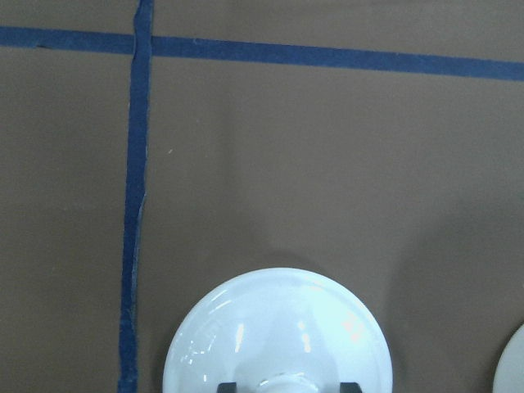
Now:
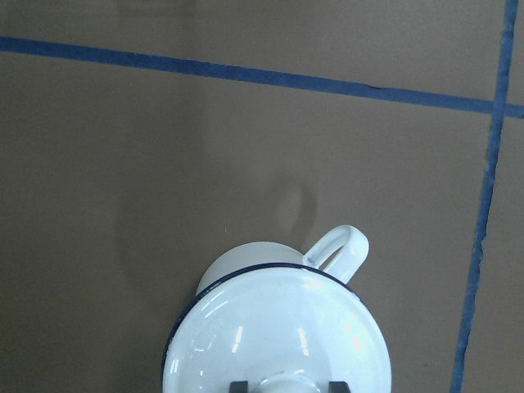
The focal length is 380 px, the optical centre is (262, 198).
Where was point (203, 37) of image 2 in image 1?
[482, 27]
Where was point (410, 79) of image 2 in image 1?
out of view
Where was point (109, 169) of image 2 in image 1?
[368, 212]
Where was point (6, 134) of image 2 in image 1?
[230, 173]
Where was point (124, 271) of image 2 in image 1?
[393, 351]
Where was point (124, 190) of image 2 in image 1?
[389, 239]
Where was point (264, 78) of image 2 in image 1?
out of view
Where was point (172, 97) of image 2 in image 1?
[447, 109]
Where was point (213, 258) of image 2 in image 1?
[507, 323]
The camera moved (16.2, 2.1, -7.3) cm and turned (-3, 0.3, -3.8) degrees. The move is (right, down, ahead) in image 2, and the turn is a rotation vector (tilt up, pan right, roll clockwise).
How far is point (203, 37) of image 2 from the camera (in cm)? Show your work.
In image 1: (482, 27)
Lens distortion: small
Corrected for the turn = (482, 27) rotated by (3, -0.3, 3.8) degrees = (496, 18)
Disparity in x = 496 - 203 = 293 px
Pixels from centre = 496 - 262 = 234 px
Depth = (focal length * move right - pixels from centre * move ahead) / disparity = (380 * 16.2 - 234 * (-7.3)) / 293 = (6156 - (-1708.2)) / 293 = 7864.2 / 293 = 26.8 cm
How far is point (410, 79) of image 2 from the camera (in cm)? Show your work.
In image 1: out of view, so can't triangulate
Depth ≈ 27.8 cm
